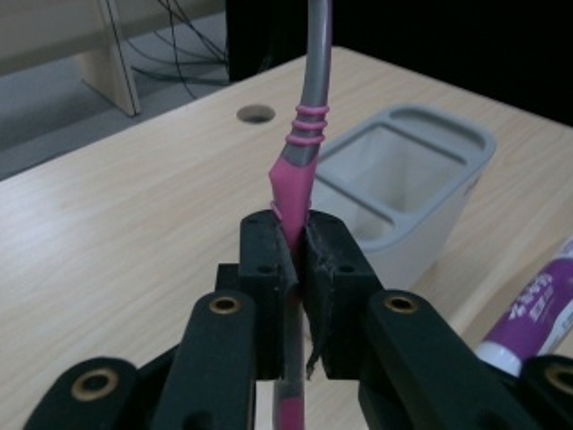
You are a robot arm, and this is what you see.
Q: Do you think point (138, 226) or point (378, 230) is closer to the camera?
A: Point (378, 230).
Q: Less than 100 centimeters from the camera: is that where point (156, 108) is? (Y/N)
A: N.
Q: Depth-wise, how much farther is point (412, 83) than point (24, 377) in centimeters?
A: 33.6 centimeters.
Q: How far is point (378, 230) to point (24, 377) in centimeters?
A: 24.4 centimeters.
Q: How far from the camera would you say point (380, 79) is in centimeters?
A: 57.9 centimeters.
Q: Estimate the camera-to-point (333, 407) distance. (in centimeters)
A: 24.3 centimeters.
